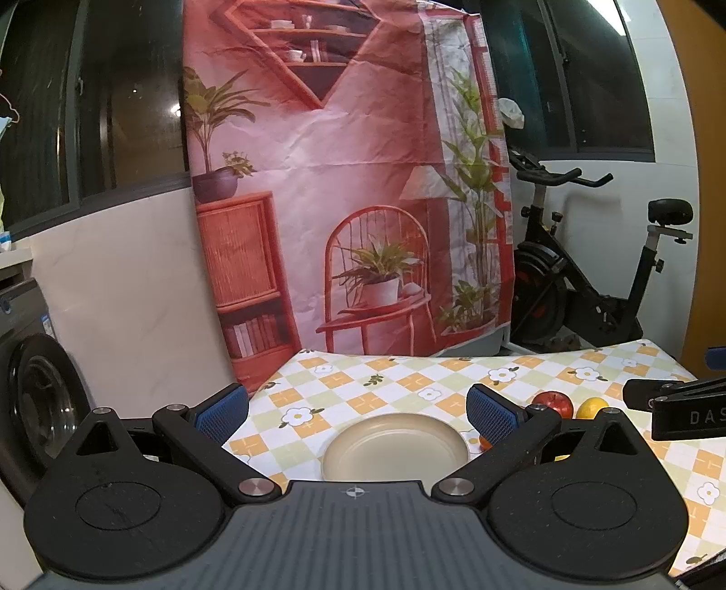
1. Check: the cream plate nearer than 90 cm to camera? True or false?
true
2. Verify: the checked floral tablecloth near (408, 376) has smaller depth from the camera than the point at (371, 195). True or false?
true
